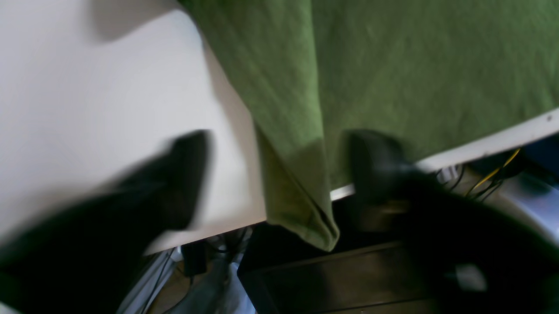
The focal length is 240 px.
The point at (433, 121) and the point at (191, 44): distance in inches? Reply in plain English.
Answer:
Approximately 5.5in.
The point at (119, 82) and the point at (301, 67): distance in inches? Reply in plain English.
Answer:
Approximately 4.3in.
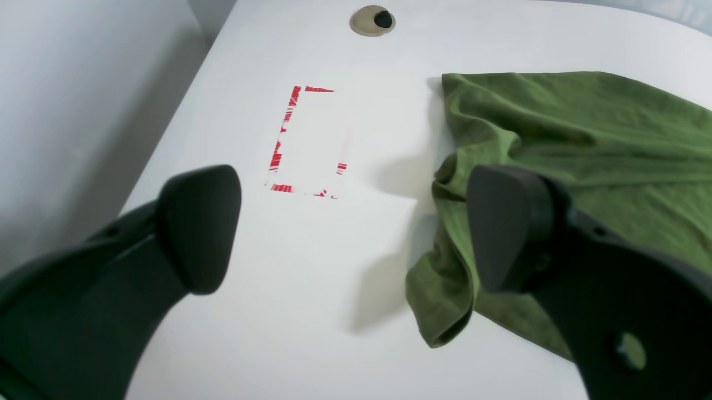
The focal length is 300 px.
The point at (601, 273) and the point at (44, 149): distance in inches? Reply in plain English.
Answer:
Approximately 23.9in.
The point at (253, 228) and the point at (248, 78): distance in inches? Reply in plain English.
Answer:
Approximately 8.7in.
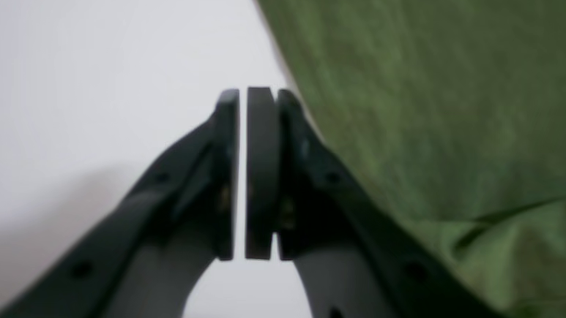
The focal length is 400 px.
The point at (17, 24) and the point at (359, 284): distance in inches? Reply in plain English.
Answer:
Approximately 10.4in.
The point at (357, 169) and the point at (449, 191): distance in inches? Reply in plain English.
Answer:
Approximately 1.6in.
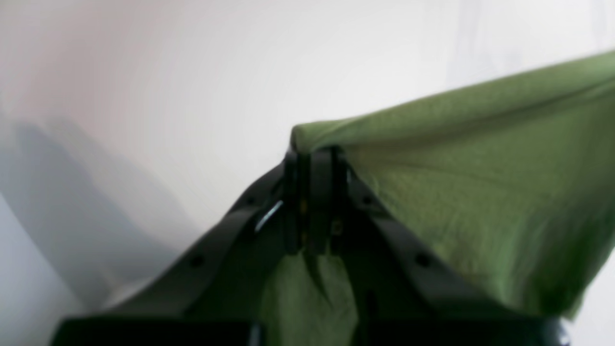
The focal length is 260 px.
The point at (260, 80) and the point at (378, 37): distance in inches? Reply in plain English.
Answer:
Approximately 8.4in.
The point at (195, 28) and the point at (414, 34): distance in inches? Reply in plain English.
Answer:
Approximately 14.0in.
